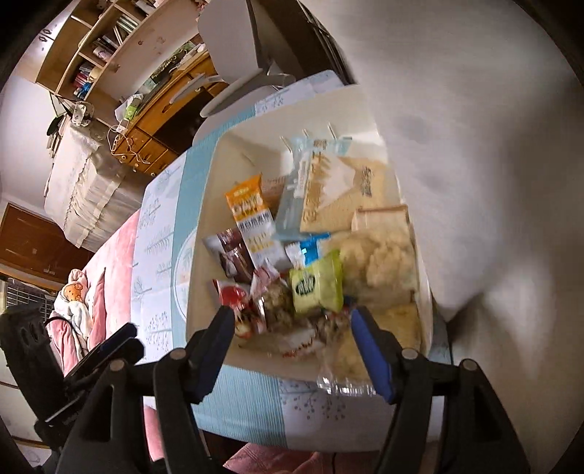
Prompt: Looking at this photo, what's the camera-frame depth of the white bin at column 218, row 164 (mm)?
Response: 297 millimeters

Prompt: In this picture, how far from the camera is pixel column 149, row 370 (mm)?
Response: 66 millimeters

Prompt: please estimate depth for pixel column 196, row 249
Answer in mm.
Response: 254 millimeters

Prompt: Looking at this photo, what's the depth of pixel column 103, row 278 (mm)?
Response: 970 millimeters

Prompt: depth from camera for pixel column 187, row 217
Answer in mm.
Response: 434 millimeters

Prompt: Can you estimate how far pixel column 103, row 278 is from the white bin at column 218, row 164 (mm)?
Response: 1255 millimeters

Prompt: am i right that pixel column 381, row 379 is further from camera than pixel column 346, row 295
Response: No

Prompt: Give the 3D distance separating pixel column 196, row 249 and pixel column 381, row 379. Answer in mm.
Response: 243 millimeters

